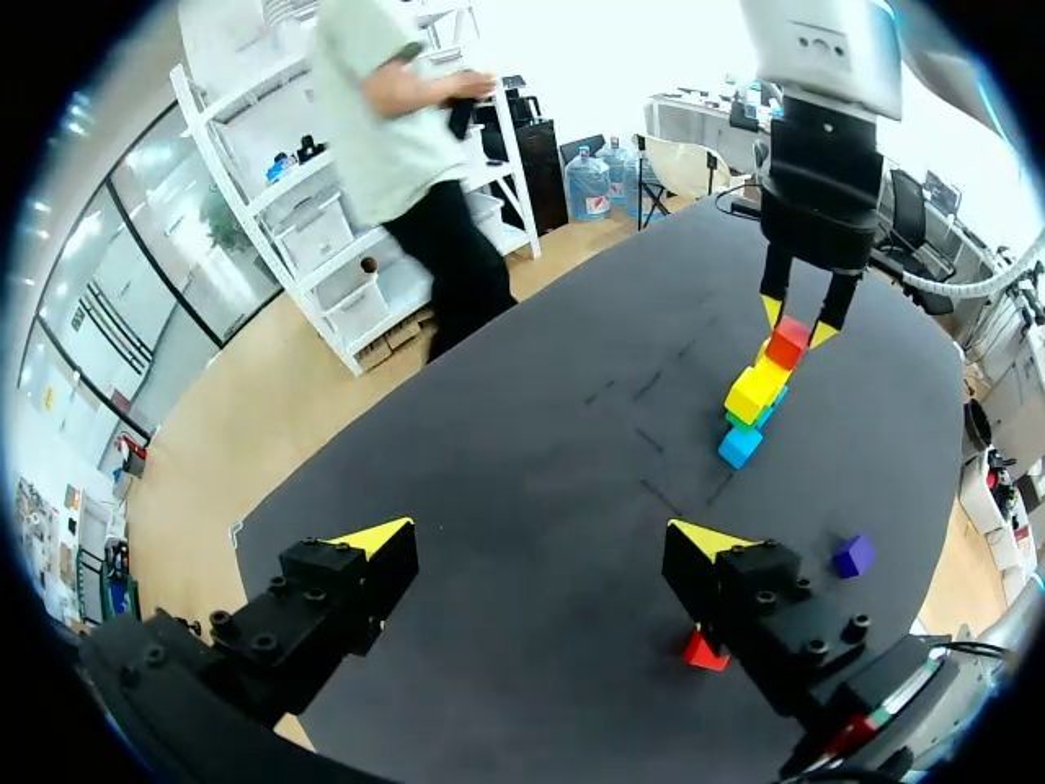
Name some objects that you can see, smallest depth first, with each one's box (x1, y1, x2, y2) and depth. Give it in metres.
1. blue cube: [718, 426, 763, 470], 0.277 m
2. white storage bin: [278, 194, 353, 274], 0.985 m
3. beige chair: [635, 134, 732, 229], 1.160 m
4. white shelving unit: [171, 0, 540, 376], 1.288 m
5. white storage bin: [327, 276, 389, 346], 1.335 m
6. white storage bin: [467, 193, 505, 245], 1.438 m
7. black cabinet: [483, 119, 568, 235], 1.443 m

